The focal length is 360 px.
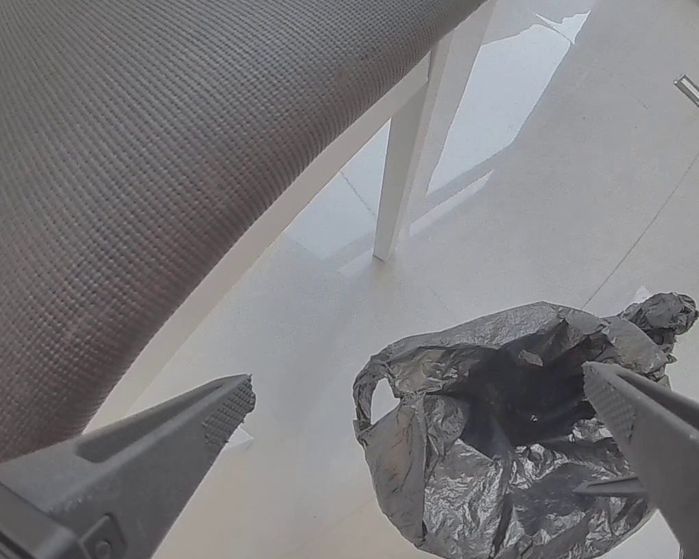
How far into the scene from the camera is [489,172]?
1.929ft

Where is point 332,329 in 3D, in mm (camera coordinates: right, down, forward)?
(-24, 71, 512)

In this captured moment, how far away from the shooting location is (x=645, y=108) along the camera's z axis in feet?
2.141

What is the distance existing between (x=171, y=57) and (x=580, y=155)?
2.512 ft

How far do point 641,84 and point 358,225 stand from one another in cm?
91.5

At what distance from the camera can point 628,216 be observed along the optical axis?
22.11 inches

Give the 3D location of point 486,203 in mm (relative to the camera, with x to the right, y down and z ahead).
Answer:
(235, -125, 568)

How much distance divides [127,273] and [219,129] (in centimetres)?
3.9

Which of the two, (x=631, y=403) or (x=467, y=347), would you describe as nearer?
(x=631, y=403)

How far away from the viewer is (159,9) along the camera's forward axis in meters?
0.085

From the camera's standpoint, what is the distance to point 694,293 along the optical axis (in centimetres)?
51.2

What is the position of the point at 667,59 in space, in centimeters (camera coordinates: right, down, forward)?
(105.6, -68.7, 73.1)

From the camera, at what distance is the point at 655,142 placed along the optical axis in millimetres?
617

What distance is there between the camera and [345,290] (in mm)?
527

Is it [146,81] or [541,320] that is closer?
[146,81]

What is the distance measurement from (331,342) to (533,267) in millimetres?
340

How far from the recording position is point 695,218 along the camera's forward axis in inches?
21.96

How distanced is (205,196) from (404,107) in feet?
0.672

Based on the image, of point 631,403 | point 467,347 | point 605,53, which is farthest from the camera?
point 605,53

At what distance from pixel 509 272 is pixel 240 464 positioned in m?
0.480

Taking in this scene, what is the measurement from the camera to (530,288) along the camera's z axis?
525mm

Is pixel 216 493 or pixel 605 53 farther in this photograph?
pixel 605 53

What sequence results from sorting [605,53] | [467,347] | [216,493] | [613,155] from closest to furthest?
[467,347] → [216,493] → [613,155] → [605,53]
